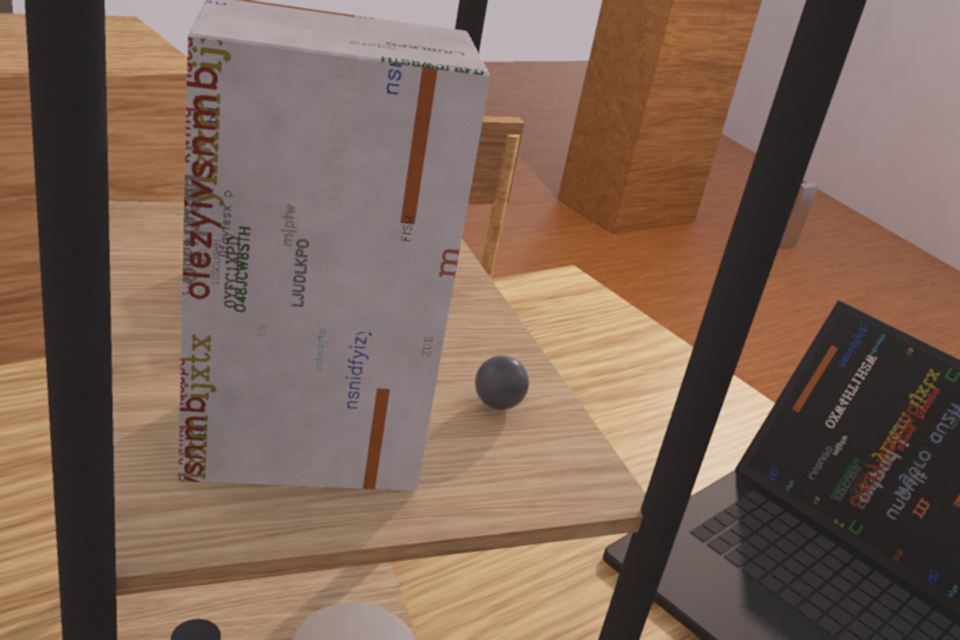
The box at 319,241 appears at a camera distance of 32.3 cm.
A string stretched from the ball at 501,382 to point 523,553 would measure 43.8 cm.
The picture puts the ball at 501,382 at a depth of 43.1 cm.
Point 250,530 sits 35.0 cm from the camera.
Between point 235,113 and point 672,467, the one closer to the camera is point 235,113.
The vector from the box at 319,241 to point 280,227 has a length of 1.4 cm.
